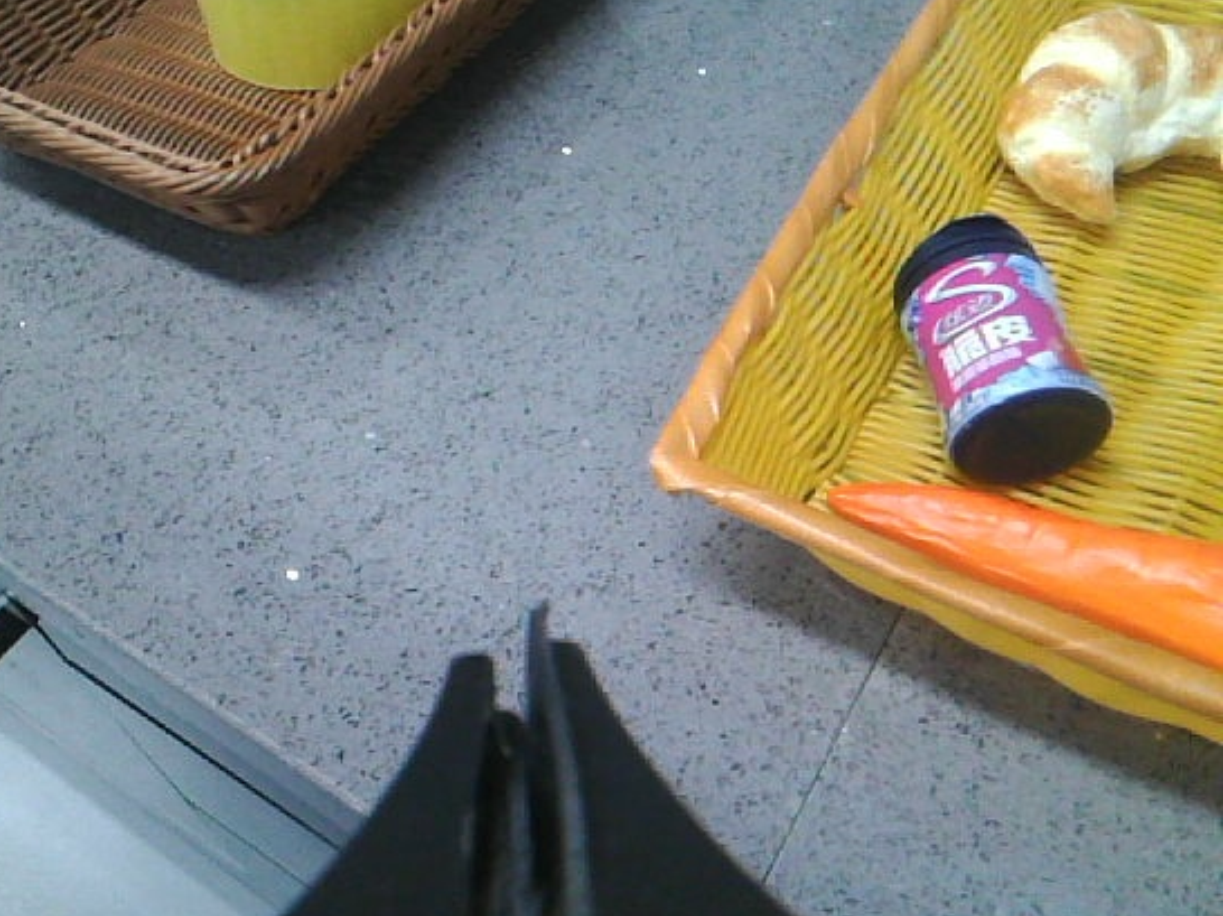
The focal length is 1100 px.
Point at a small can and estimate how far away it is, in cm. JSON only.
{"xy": [1027, 413], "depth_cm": 33.0}
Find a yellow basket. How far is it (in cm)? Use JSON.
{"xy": [807, 402], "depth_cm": 35.8}
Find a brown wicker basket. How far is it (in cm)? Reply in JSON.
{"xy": [54, 32], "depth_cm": 56.1}
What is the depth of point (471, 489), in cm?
39.0
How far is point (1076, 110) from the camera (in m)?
0.410
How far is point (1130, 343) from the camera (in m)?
0.395
